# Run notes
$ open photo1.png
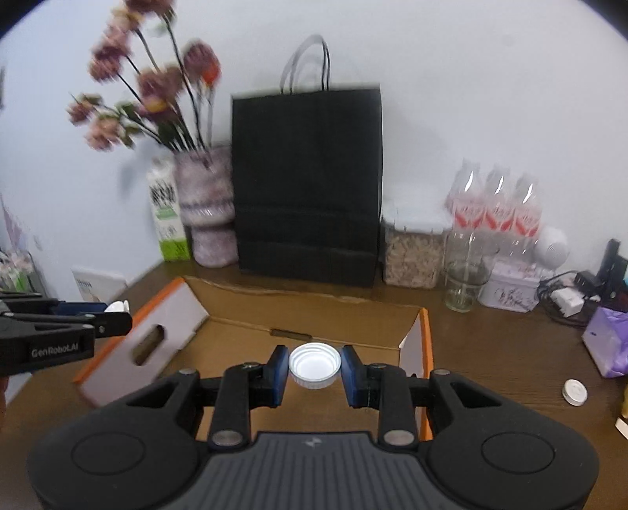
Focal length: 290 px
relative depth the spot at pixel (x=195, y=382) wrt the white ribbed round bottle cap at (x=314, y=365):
-0.045 meters
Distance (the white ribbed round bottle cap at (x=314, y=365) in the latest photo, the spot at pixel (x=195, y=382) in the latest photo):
0.059 meters
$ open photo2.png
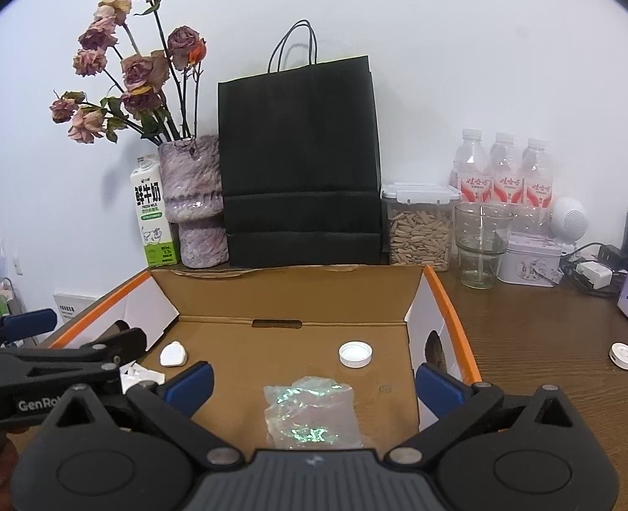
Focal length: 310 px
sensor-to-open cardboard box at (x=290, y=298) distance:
0.338 meters
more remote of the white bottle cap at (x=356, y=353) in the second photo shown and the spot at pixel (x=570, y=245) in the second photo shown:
the spot at pixel (x=570, y=245) in the second photo shown
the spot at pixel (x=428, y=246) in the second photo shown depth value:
0.449 meters
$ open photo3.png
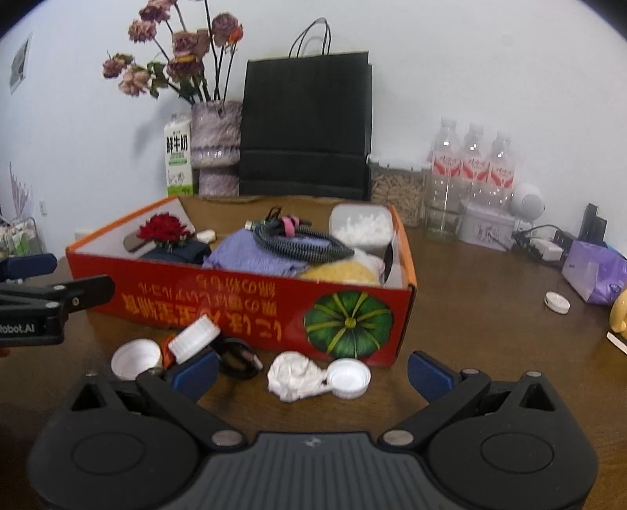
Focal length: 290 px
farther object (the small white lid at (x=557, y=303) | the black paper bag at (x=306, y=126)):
the black paper bag
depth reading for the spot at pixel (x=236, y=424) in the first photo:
0.062 meters
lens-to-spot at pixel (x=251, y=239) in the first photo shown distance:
0.522 meters
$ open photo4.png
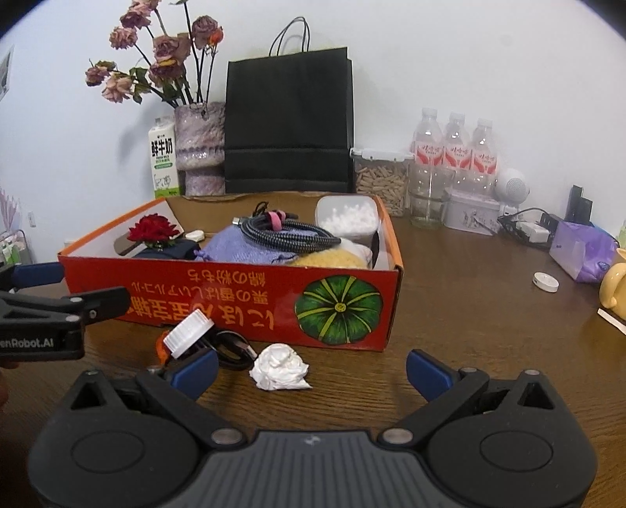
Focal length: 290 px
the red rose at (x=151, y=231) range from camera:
0.284 meters
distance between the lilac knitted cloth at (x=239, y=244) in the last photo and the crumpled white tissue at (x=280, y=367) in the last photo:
0.119 meters
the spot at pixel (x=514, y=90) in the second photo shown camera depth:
0.413 meters
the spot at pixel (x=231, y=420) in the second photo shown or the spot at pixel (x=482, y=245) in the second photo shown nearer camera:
the spot at pixel (x=231, y=420) in the second photo shown
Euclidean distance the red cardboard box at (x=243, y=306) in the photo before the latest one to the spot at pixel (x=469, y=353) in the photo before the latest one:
0.191 meters
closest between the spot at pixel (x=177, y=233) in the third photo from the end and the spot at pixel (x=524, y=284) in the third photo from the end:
the spot at pixel (x=524, y=284) in the third photo from the end
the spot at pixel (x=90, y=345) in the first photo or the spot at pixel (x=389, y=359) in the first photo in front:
the spot at pixel (x=90, y=345) in the first photo
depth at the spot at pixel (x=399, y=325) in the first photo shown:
0.342 meters
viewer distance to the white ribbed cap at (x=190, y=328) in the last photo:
0.187 meters
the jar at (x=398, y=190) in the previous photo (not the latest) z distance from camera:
0.499 meters
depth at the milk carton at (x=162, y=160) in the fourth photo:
0.589 meters
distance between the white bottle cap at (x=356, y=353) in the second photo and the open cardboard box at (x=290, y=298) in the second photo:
0.101 meters
